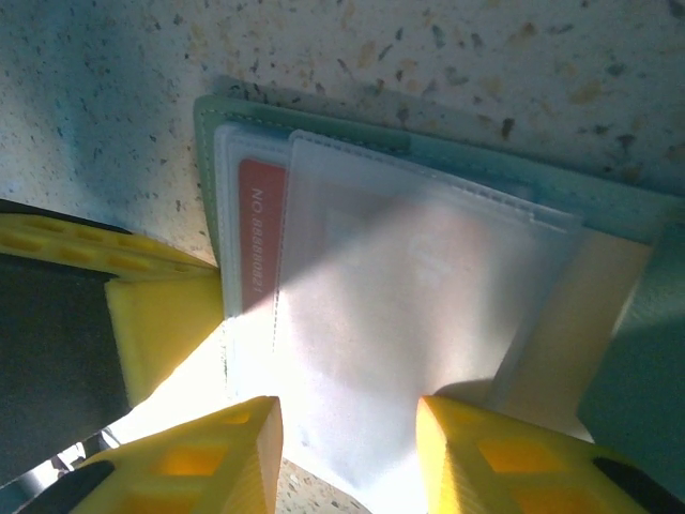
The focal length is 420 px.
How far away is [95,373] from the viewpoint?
0.322ft

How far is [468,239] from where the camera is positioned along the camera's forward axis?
2.82 inches

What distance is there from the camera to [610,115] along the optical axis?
0.207 ft

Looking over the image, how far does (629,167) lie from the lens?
2.53 inches

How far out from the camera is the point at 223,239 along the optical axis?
0.109m

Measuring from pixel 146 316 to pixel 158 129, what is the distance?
61 mm

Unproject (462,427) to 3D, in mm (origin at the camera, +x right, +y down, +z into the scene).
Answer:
(21, 29, 73)

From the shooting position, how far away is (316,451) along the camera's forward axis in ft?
0.402

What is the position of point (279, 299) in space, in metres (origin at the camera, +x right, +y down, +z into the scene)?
(-0.016, 0.009, 0.104)

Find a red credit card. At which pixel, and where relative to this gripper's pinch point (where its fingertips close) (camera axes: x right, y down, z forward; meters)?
(260, 245), offset (-0.021, -0.038, 0.008)

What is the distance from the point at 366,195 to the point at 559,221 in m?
0.033

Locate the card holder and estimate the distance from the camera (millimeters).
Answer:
[471,161], 75 millimeters

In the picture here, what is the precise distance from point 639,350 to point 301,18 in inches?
3.50

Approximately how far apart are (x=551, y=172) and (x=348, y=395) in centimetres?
6.8

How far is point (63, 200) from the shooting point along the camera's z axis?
7.28 inches

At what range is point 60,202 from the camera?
7.38 inches

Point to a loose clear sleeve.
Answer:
(406,321)

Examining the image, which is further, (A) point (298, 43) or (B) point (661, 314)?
(A) point (298, 43)

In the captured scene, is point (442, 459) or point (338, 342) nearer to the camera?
point (442, 459)

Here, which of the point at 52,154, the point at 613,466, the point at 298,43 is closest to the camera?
the point at 613,466
